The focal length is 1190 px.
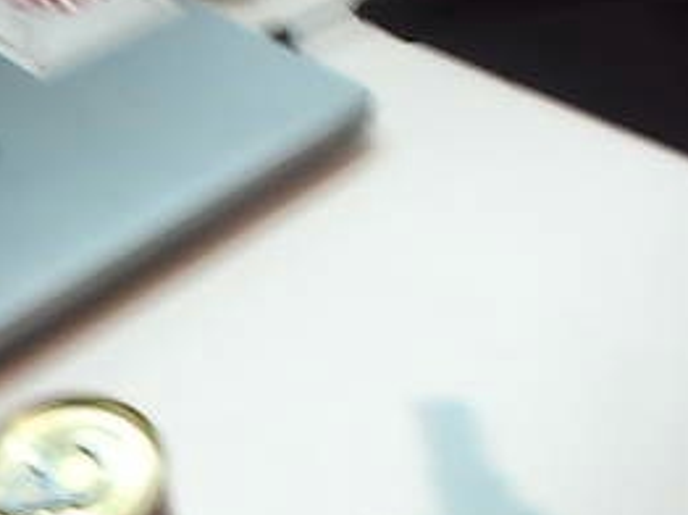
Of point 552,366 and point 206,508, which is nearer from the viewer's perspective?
point 206,508

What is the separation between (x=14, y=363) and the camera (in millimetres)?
454

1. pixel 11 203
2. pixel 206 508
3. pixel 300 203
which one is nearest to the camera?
pixel 206 508

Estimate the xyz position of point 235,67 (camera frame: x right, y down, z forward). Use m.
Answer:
(-0.052, -0.089, 0.576)

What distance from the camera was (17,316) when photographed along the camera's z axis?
448 millimetres

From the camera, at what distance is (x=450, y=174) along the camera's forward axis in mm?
544

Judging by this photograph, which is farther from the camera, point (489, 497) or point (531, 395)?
point (531, 395)

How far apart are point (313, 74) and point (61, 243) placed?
15.5 centimetres

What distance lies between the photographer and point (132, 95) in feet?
1.83

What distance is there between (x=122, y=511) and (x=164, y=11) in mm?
363

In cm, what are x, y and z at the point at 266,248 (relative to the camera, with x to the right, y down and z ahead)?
(-3.3, -0.4, 50.7)

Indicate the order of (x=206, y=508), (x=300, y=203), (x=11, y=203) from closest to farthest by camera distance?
(x=206, y=508)
(x=11, y=203)
(x=300, y=203)

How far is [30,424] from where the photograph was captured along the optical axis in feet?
1.09

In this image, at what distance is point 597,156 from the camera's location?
0.55 m

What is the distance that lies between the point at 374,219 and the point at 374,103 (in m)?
0.06

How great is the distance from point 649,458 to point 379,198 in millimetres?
174

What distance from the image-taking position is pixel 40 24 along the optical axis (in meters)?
0.61

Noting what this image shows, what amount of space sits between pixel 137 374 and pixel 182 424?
3.3 centimetres

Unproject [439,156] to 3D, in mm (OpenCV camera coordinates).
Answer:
(43, -45, 555)

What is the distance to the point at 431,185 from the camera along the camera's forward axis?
0.54 m

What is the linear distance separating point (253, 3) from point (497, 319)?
0.28 metres

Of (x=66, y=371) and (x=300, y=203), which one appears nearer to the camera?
(x=66, y=371)

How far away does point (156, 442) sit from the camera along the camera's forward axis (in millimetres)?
329
